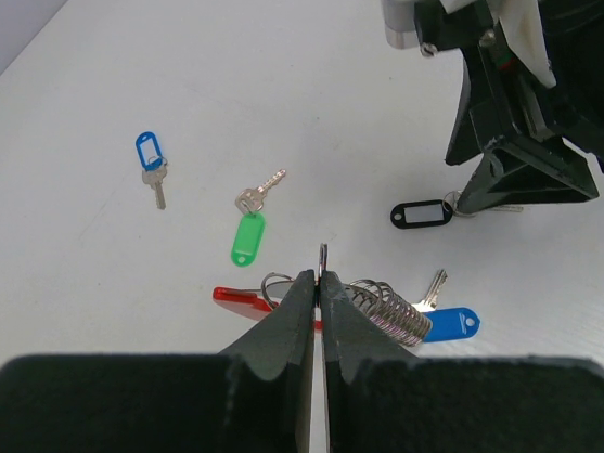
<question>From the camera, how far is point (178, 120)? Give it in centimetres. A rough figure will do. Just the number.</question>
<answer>44</answer>
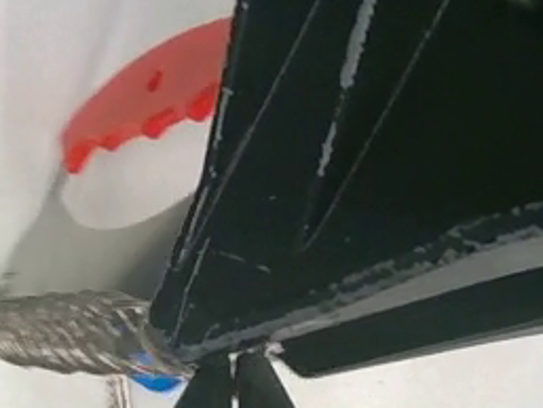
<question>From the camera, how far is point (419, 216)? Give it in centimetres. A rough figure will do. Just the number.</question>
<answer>11</answer>
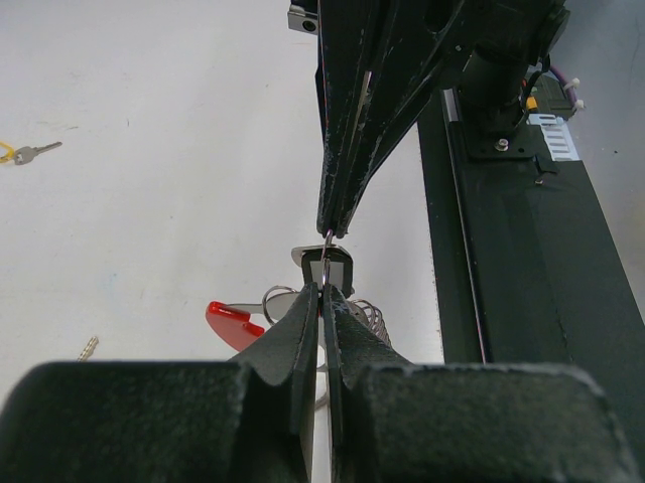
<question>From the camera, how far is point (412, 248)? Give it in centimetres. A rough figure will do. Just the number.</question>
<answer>37</answer>
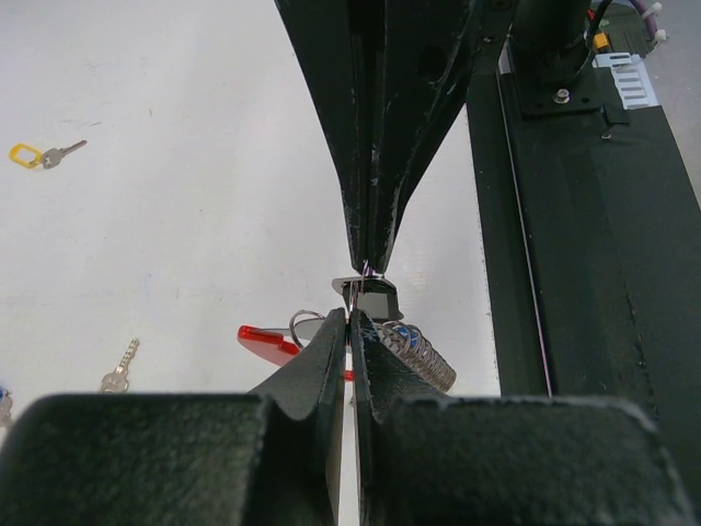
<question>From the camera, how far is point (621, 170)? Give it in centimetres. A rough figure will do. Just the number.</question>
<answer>36</answer>
